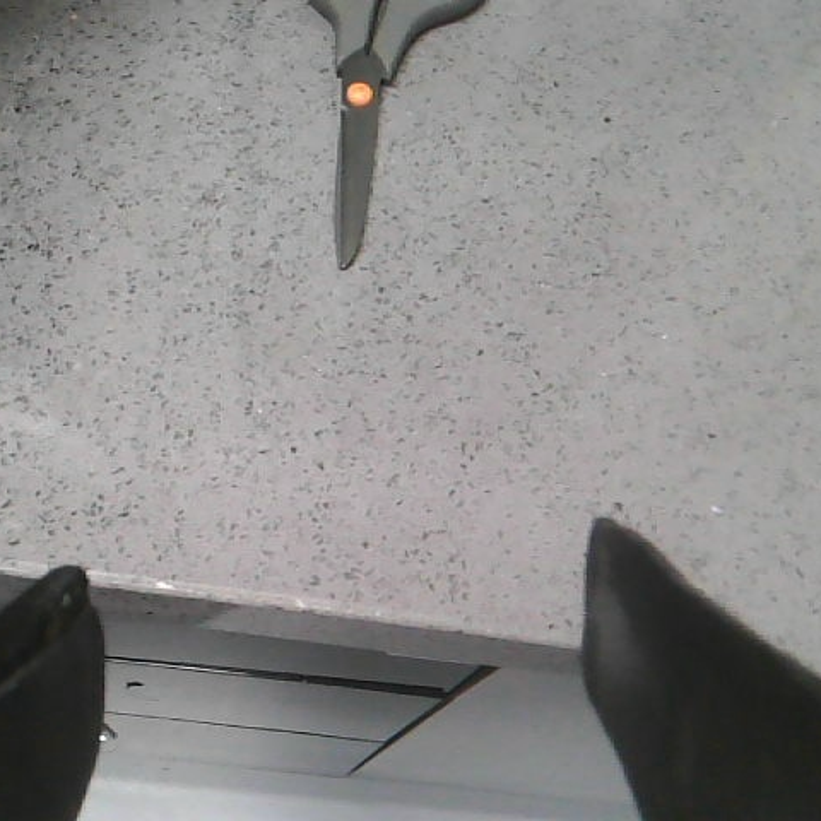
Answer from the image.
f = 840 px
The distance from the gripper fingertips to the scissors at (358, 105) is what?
Approximately 25.9 cm.
